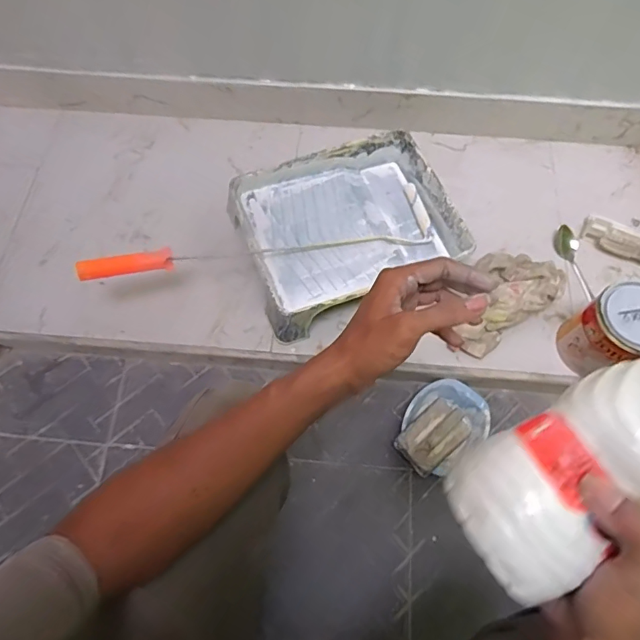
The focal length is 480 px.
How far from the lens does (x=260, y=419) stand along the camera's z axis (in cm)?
38.0

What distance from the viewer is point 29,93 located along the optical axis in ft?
3.141

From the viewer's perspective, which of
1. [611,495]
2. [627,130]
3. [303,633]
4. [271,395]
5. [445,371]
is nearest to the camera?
[611,495]

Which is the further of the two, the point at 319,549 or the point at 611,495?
the point at 319,549

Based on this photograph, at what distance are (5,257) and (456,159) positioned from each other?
0.838m

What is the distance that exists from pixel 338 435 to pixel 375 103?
628 millimetres

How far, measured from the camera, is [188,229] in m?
0.871

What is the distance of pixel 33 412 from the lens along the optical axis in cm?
80.5

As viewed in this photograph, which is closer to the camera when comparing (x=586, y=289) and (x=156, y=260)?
(x=156, y=260)

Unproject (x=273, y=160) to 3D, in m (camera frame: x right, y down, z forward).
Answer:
(-0.090, -0.314, 0.939)

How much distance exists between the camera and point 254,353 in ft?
2.533

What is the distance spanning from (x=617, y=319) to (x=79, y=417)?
84.4 centimetres

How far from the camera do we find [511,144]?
936 millimetres

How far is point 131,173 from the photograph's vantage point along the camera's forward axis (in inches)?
36.66

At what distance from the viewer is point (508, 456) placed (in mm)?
289

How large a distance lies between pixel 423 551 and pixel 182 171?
785mm

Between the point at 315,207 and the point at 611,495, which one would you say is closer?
the point at 611,495

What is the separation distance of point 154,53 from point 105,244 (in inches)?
13.61

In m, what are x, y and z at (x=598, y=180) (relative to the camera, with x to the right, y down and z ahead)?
(0.534, -0.267, 0.916)

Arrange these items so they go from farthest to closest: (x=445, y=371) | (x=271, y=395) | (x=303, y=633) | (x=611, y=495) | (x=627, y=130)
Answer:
1. (x=627, y=130)
2. (x=445, y=371)
3. (x=303, y=633)
4. (x=271, y=395)
5. (x=611, y=495)

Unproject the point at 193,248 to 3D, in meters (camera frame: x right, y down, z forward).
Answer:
(-0.230, -0.131, 0.868)

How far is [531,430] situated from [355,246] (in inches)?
21.81

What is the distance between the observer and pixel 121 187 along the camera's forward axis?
3.022 ft
